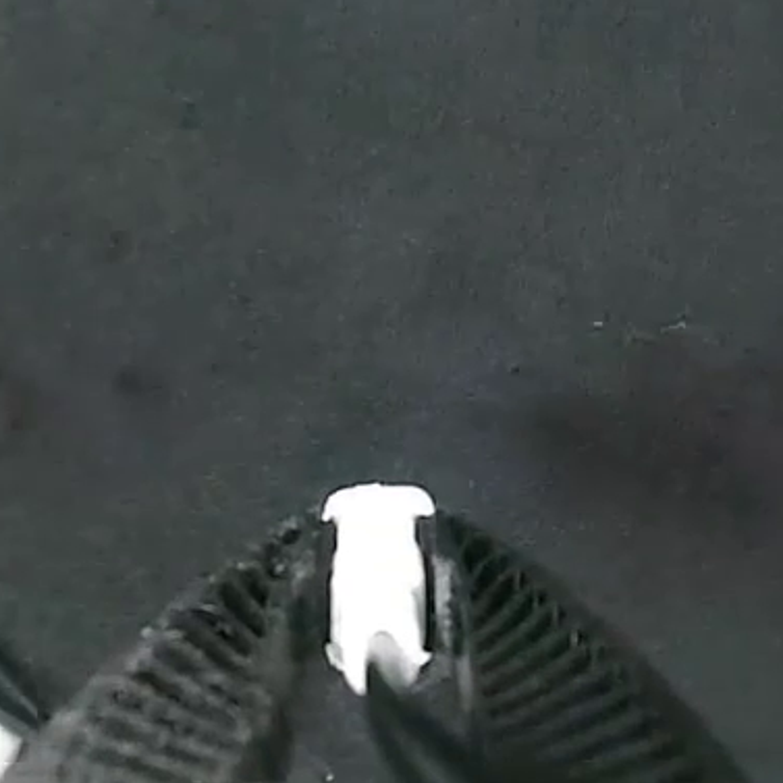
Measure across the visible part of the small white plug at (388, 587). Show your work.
Real size ≈ 1.2 cm
Endpoints: (330, 590), (423, 586)
Size in the image = sqrt((423 - 330)^2 + (590 - 586)^2) = 93 px
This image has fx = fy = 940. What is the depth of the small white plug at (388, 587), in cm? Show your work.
Depth = focal length * real size / size in the image = 940 * 1.2 / 93 = 12.1 cm
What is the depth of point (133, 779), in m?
0.086
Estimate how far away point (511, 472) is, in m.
0.182
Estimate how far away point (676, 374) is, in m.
0.180
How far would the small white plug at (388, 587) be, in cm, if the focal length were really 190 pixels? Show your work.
Depth = focal length * real size / size in the image = 190 * 1.2 / 93 = 2.5 cm
